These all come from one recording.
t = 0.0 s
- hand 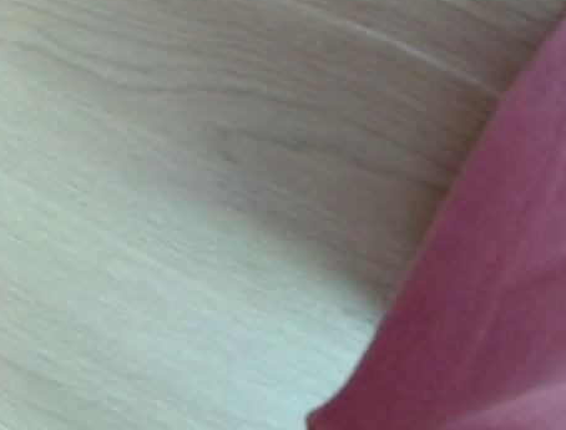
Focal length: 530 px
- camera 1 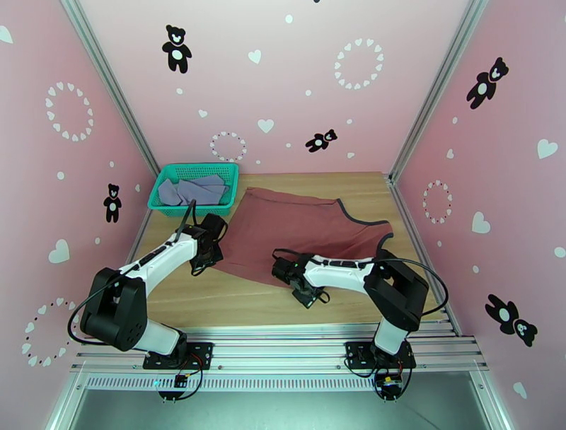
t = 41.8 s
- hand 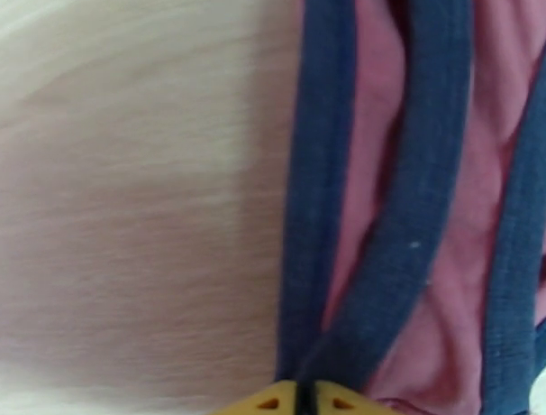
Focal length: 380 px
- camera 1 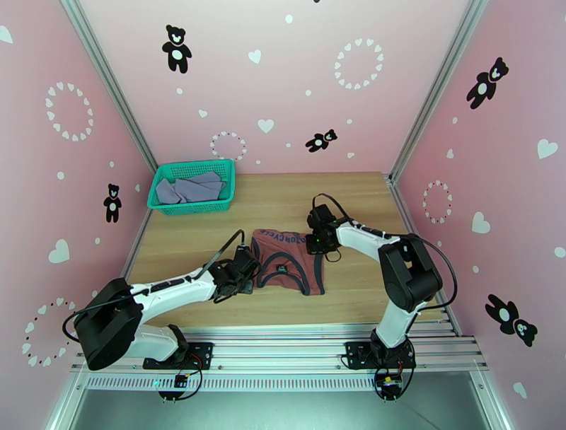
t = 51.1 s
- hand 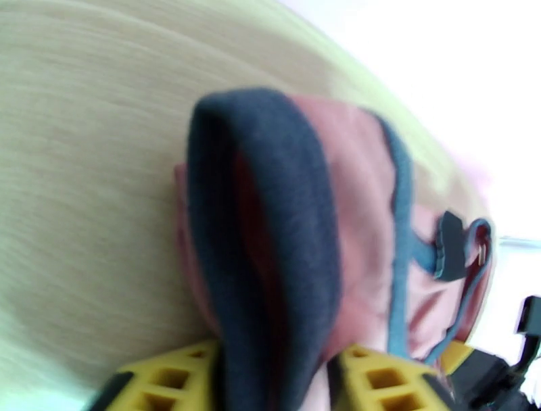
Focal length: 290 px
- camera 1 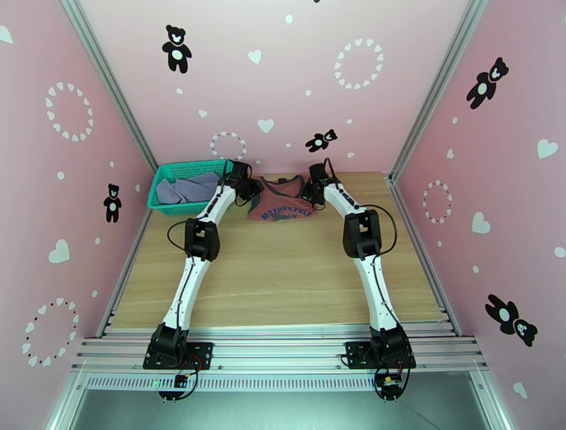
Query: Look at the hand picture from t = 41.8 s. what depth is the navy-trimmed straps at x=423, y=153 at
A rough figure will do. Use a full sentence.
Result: The navy-trimmed straps at x=423, y=153 is at a depth of 4 in.
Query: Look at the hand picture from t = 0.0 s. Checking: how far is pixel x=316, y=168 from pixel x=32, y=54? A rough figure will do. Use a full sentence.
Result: Measured point to point, pixel x=316, y=168 and pixel x=32, y=54 are 4 in apart.
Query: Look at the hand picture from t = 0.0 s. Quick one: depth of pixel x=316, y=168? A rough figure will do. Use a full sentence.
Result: The range from the camera to pixel x=316, y=168 is 5 in.
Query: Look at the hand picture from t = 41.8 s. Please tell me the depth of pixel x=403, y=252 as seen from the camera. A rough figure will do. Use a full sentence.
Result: From where the picture was taken, pixel x=403, y=252 is about 4 in away.
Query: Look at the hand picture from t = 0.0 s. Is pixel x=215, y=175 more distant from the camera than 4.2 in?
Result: Yes
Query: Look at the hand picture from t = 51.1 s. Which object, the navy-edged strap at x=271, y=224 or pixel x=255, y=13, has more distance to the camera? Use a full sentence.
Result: Between the navy-edged strap at x=271, y=224 and pixel x=255, y=13, the greater distance from the camera belongs to pixel x=255, y=13.
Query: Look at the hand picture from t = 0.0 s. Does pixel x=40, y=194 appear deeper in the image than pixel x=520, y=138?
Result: Yes
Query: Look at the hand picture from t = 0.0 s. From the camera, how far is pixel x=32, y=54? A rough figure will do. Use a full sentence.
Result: The depth of pixel x=32, y=54 is 6 in.
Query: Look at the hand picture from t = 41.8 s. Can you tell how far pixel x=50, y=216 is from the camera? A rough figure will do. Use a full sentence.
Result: The camera sees pixel x=50, y=216 at a depth of 4 in.
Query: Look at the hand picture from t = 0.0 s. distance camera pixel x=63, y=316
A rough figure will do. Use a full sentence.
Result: Seen from the camera, pixel x=63, y=316 lies at a depth of 6 in.
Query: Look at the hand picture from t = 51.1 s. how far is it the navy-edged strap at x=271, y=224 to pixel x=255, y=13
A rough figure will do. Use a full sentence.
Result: From the navy-edged strap at x=271, y=224 to pixel x=255, y=13 it is 4 in.
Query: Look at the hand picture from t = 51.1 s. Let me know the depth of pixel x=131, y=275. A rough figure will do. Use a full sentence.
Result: The camera sees pixel x=131, y=275 at a depth of 3 in.
